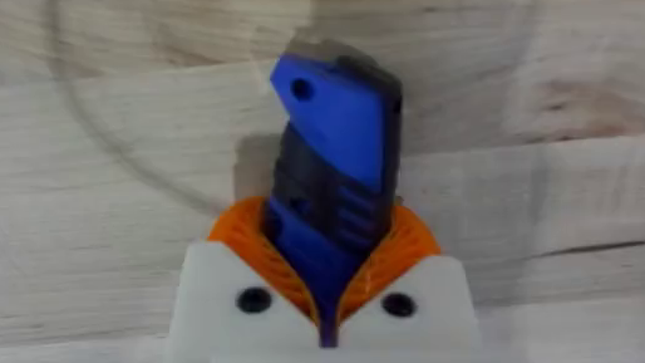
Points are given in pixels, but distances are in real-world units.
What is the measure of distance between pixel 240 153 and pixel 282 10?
0.195 feet

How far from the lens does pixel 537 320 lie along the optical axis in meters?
0.246

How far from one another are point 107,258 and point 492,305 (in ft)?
0.633

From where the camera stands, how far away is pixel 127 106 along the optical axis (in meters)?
0.178

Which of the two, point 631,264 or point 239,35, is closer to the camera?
point 239,35

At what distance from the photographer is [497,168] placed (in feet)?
0.653

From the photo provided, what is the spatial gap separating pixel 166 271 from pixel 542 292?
18.8 centimetres

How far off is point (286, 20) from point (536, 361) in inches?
9.07

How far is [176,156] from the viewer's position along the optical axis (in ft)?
0.621

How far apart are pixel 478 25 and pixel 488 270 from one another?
119 millimetres

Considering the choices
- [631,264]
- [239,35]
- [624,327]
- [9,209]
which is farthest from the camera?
[624,327]

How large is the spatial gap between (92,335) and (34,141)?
0.111m

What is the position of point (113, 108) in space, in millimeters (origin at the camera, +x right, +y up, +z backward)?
(-82, 28, -178)

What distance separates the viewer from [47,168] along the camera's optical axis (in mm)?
190

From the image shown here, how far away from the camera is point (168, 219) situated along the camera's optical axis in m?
0.204

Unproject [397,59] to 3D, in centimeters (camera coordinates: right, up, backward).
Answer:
(2.8, 4.6, -17.4)

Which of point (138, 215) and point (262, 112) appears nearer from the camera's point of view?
point (262, 112)

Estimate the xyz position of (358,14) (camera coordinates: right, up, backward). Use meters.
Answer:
(0.013, 0.060, -0.165)

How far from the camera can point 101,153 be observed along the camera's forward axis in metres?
0.187

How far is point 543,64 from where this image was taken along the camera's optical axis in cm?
17.8

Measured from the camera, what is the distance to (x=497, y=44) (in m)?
0.173

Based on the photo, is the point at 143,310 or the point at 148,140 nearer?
the point at 148,140

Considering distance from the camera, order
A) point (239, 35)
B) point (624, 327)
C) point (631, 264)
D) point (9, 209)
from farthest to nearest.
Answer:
point (624, 327)
point (631, 264)
point (9, 209)
point (239, 35)
